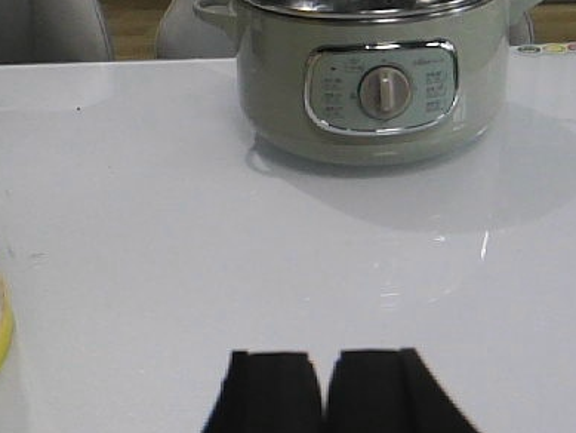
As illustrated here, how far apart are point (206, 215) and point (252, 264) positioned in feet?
0.263

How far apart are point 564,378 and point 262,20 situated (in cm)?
34.0

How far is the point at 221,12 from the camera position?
24.47 inches

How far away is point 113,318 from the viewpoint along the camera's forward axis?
0.483 metres

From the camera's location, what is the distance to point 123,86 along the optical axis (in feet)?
2.646

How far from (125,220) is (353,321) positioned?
21.9 cm

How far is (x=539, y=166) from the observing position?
0.607 meters

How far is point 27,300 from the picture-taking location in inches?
19.89

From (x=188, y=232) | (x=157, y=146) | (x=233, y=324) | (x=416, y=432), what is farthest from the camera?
(x=157, y=146)

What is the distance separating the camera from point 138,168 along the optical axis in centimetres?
65.3

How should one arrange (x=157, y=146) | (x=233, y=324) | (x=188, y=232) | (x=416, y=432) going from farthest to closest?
(x=157, y=146) → (x=188, y=232) → (x=233, y=324) → (x=416, y=432)

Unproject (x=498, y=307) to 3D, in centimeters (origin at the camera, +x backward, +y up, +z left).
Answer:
(-45.7, -5.8, -13.3)

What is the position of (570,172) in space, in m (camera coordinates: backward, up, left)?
(-0.594, 0.036, -0.233)

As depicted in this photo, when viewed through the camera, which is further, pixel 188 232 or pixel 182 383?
pixel 188 232

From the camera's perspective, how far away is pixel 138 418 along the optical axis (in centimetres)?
41.0

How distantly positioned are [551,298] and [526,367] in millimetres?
68

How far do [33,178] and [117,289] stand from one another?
0.197 meters

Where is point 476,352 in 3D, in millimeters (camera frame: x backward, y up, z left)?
(-425, -79, -110)

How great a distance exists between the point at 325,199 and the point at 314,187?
0.021 meters

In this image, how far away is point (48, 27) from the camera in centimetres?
93.1

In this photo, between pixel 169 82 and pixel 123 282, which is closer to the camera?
pixel 123 282

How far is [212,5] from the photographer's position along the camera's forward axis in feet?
2.104

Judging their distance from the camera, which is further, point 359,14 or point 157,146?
point 157,146
